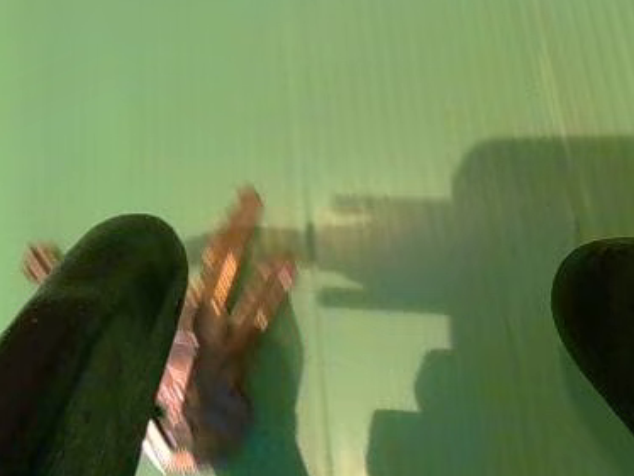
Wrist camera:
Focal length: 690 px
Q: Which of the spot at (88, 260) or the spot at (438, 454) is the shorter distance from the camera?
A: The spot at (88, 260), by the look of it.
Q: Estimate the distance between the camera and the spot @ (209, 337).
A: Depth: 12.7 centimeters.
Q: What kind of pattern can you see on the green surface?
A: It has faint, thin lines running roughly up and down the view.
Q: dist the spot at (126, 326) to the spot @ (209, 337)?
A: Around 4.9 centimeters.
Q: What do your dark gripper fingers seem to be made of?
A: Dark rubber or plastic
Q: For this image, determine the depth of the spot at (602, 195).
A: 12.2 centimeters from the camera.
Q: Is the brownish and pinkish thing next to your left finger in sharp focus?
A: No, it looks blurred, as if by motion.
